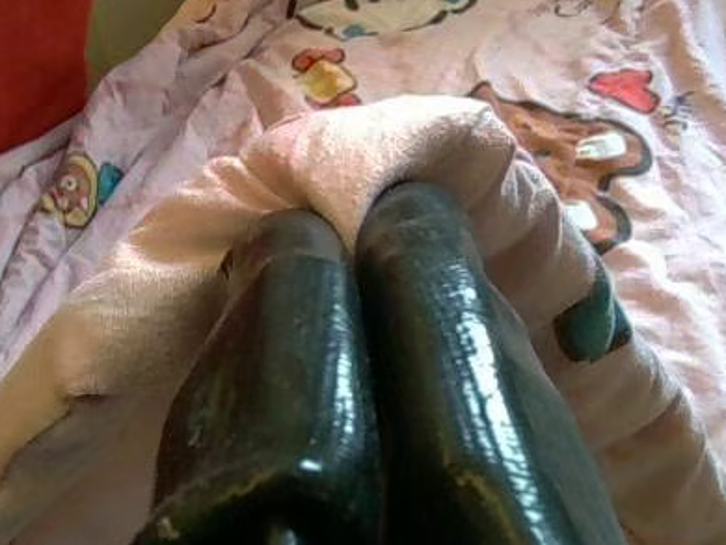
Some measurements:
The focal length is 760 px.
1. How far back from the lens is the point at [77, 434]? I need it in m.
0.099 metres
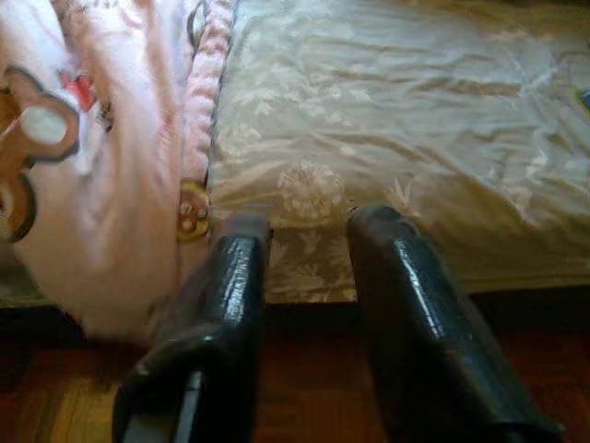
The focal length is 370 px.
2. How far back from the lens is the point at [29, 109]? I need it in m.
0.426 metres
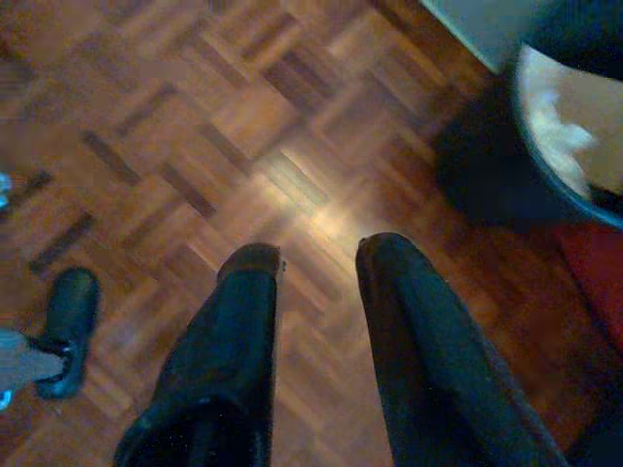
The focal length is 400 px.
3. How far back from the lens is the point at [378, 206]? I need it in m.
0.713 metres
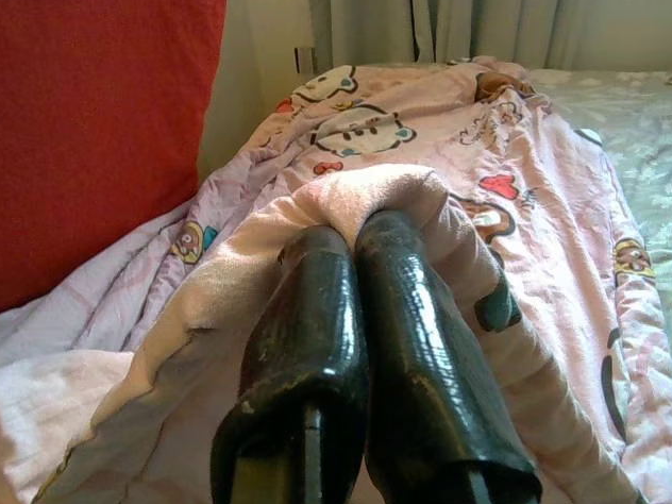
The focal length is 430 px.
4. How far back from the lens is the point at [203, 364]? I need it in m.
0.105 metres
